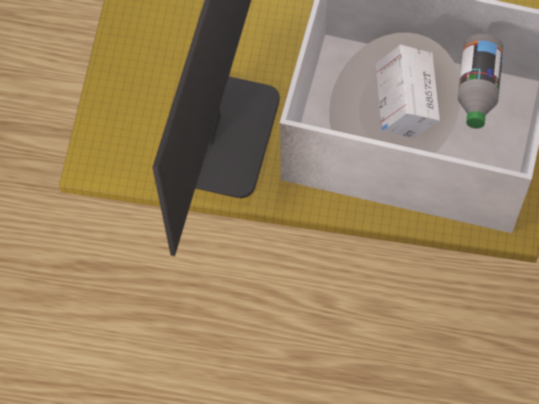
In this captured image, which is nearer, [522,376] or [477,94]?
[477,94]

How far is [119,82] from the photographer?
2613 millimetres

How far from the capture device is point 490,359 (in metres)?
3.123

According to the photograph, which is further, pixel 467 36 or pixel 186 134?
pixel 467 36

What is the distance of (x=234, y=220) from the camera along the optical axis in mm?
3255

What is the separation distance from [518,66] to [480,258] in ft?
2.406

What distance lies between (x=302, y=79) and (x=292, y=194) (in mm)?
206

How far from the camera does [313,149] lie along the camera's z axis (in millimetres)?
2389

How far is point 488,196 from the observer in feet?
7.817

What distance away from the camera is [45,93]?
3.386 metres

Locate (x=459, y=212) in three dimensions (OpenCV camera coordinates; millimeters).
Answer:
(316, 18, 2468)

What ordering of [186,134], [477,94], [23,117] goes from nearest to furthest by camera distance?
[186,134]
[477,94]
[23,117]

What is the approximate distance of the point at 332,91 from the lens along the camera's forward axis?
8.520 feet

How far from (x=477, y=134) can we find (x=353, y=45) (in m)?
0.274

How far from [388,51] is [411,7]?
0.282 ft

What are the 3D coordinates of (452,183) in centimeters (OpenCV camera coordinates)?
(29.3, -2.9, 237.4)

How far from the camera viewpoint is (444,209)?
2472mm
